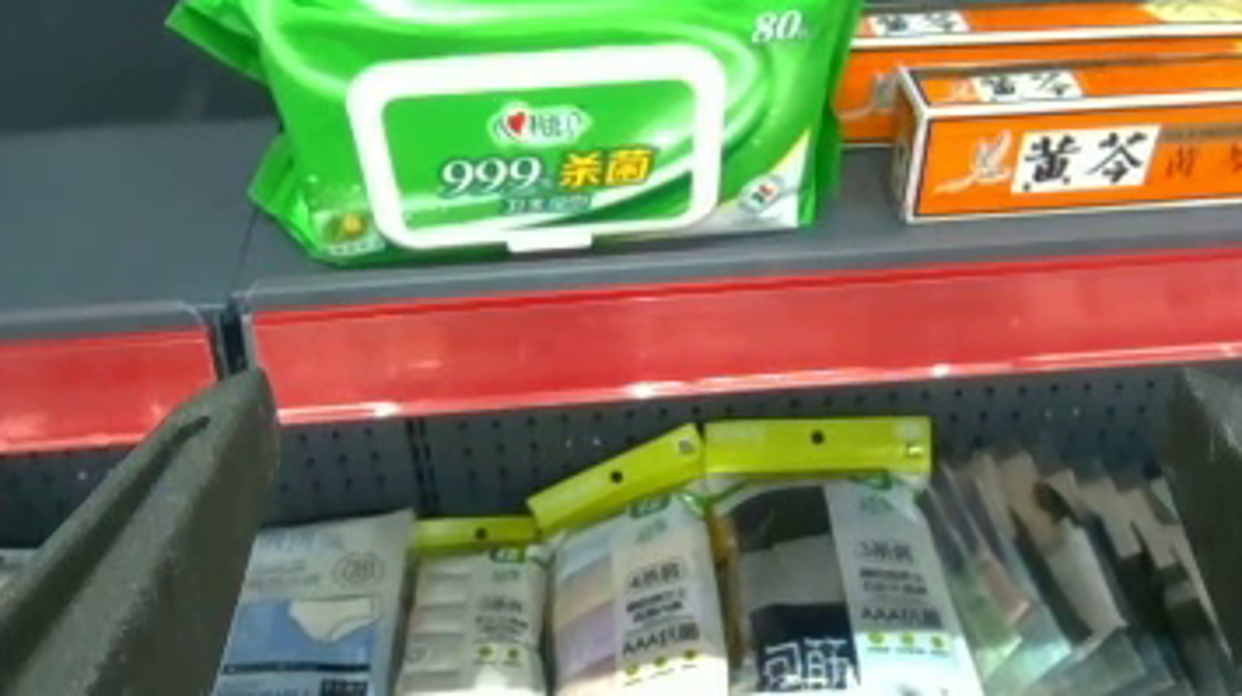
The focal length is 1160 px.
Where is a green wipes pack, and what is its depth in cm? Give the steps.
Position in the image: (551, 71)
Opposite edges: (276, 108), (843, 49)
Apparent size = √((843 − 276)² + (108 − 49)²) = 570 px
Real size ≈ 17.4 cm
Distance = focal length × real size / apparent size = 1160 × 17.4 / 570 = 35.4 cm
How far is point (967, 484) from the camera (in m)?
0.826
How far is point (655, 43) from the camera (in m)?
0.344
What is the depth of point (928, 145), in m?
0.399
